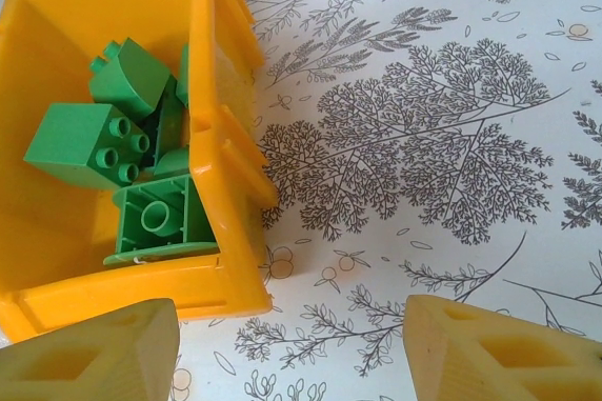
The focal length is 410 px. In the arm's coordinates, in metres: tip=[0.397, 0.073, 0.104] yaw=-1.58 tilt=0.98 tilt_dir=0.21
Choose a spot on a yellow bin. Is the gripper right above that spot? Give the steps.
Yellow bin: at (105, 2)
Where the gripper would land: (358, 346)
Offset right in the picture ≈ -0.109 m
Offset up in the picture ≈ 0.171 m
Picture right, in the arm's axes = (cos(yaw), sin(yaw)) = (cos(-1.58), sin(-1.58)) = (-0.009, -1.000)
Picture up, in the arm's axes = (-sin(yaw), cos(yaw)) = (1.000, -0.009)
Move = offset right · picture right + offset up · picture up = -0.109 · (-0.009, -1.000) + 0.171 · (1.000, -0.009) = (0.172, 0.107) m
Target = tip + move = (0.397, 0.073) + (0.172, 0.107) = (0.569, 0.180) m
Length of the move = √(0.172² + 0.107²) = 0.203 m
Lined up (within 0.02 m)? 0.203 ≥ 0.02, so no
